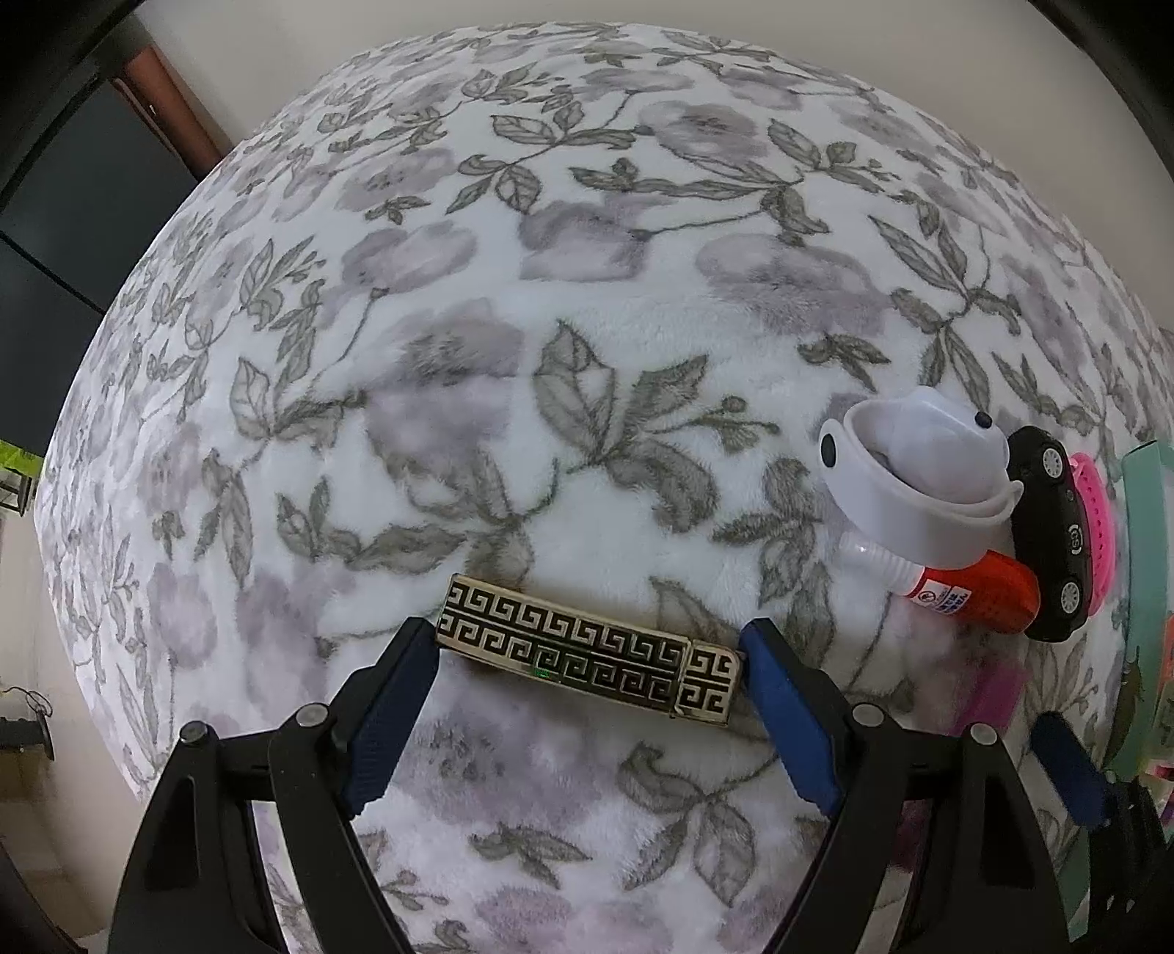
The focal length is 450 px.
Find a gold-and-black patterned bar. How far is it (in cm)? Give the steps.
Position in the image: (587, 650)
Opposite edges: (577, 691), (597, 616)
Size in pixels = √((597 − 577)² + (691 − 616)²) = 78 px
Real size ≈ 1.9 cm
Distance from the camera = focal length × real size ÷ size in pixels = 450 × 1.9 ÷ 78 = 11.0 cm
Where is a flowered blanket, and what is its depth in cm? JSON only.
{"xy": [587, 353], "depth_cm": 13.9}
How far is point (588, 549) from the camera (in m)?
0.126
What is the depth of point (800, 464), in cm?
12.4
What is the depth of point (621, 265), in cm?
14.7
